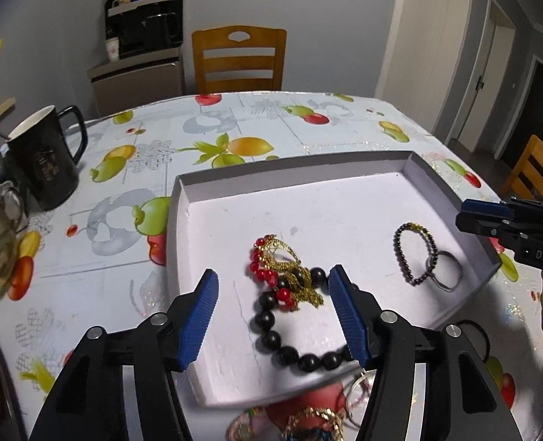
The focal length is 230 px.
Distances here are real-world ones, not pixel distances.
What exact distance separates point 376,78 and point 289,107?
135.9 cm

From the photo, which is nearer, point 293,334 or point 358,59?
point 293,334

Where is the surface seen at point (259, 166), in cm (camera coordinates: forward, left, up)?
(22.2, 1.2, 5.1)

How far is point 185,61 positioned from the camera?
952 mm

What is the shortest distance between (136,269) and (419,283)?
25.2 cm

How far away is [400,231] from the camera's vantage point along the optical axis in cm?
21.5

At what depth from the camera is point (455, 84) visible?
138.6 cm

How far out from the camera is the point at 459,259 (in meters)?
0.196

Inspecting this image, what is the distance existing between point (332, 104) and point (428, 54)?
1.830m

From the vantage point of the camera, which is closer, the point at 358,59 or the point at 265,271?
the point at 265,271

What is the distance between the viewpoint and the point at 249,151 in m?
0.297

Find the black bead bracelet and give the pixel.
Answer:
[274, 328]

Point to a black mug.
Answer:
(46,161)

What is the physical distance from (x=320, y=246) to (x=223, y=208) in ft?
0.322

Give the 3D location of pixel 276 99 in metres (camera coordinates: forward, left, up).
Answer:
(0.438, -0.010, 0.249)

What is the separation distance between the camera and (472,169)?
1876mm

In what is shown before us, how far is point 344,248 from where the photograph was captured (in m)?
0.202

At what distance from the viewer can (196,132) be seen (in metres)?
0.327

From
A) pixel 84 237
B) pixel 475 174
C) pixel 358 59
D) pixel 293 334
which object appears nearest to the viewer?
pixel 293 334
